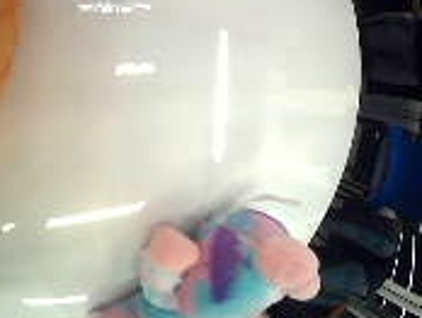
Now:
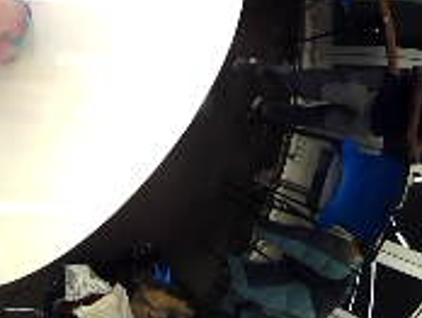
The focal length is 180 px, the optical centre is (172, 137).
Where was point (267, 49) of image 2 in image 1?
hidden
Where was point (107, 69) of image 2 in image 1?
[301, 208]
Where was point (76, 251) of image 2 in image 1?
hidden
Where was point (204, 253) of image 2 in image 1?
hidden
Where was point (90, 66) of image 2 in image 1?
[293, 214]
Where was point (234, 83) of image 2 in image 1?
hidden
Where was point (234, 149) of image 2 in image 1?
hidden
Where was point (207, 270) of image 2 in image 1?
hidden
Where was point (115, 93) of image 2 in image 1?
[301, 220]
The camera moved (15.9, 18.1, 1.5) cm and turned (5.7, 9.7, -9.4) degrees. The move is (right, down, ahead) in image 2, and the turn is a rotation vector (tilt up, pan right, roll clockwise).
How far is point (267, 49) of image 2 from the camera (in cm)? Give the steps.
In image 1: hidden, so can't triangulate
Depth ≈ 144.3 cm
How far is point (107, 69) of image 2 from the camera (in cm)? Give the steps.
In image 1: (301, 208)
Lens distortion: too large to triangulate
Depth ≈ 15.9 cm
